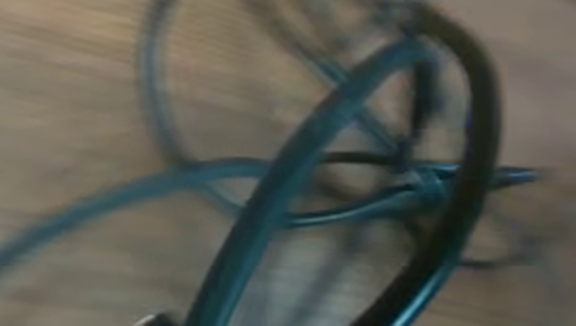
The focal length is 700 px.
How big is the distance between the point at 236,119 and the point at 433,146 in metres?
0.080

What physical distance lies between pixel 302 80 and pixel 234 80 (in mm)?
28

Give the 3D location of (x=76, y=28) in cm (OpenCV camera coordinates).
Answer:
(-7.0, -4.5, 22.6)

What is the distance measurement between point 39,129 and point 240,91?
75 millimetres

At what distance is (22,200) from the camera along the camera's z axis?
20.8 centimetres

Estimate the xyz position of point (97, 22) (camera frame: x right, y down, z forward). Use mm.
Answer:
(-63, -47, 230)

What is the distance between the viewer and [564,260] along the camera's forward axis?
328 mm

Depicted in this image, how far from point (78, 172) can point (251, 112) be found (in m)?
0.069

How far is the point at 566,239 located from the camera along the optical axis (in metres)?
0.330

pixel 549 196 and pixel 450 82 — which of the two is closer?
pixel 450 82

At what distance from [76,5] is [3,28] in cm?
2.6

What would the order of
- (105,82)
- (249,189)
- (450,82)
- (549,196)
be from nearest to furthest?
(105,82) < (249,189) < (450,82) < (549,196)

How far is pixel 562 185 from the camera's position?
0.333m

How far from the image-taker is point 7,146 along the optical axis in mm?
208

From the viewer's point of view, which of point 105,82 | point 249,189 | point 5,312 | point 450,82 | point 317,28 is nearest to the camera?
point 5,312

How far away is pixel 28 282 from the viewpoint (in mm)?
205

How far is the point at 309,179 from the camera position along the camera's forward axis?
264 mm

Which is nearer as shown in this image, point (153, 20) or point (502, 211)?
point (153, 20)

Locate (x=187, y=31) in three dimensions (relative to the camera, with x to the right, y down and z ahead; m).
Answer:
(-0.036, -0.046, 0.248)

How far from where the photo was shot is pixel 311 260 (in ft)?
0.850

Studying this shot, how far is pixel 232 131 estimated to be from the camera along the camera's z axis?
0.824 feet
